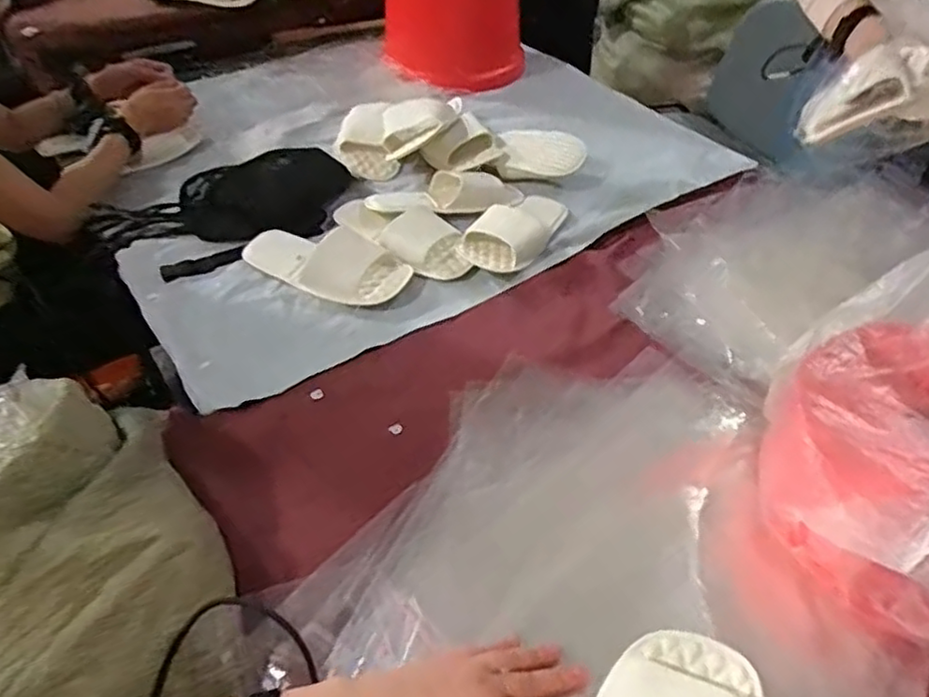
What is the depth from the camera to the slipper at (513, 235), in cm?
97.5
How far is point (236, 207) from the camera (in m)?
0.954
